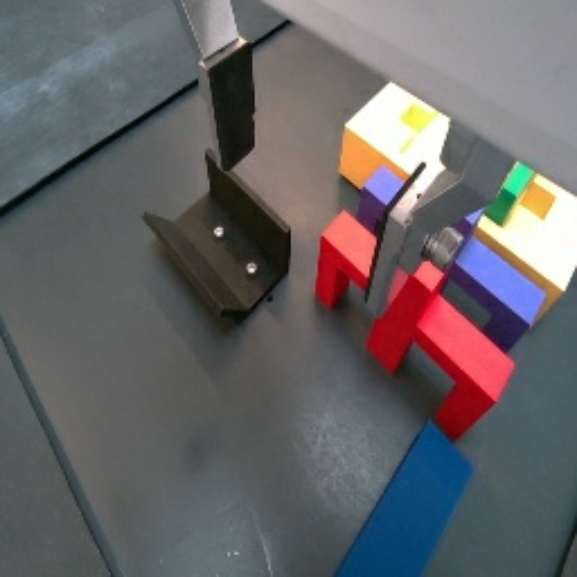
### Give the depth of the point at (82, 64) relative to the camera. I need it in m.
About 0.422 meters.

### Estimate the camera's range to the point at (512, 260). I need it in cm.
About 30.8 centimeters.

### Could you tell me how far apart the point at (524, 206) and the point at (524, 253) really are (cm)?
About 6.9 centimeters.

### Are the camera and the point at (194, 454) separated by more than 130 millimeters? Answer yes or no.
Yes.

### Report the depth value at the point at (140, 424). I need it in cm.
About 29.0 centimeters.

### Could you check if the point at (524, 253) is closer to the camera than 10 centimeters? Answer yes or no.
No.

